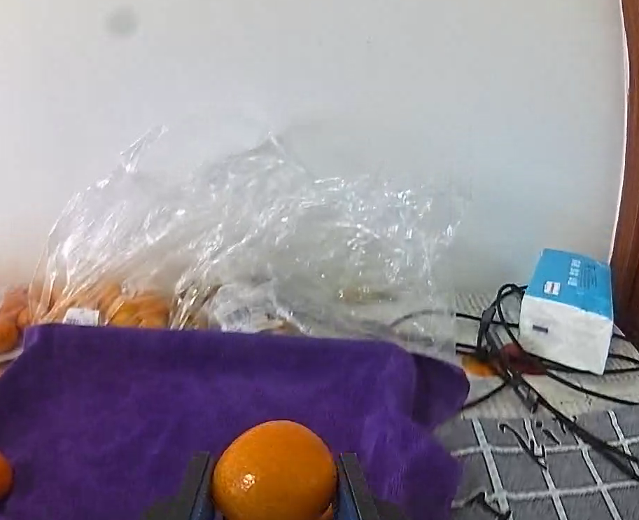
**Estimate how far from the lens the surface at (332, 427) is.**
27.6 cm

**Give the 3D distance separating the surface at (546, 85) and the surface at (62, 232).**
55.1 cm

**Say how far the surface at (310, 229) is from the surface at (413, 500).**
25.4 cm

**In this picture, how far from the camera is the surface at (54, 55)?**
38.4 cm

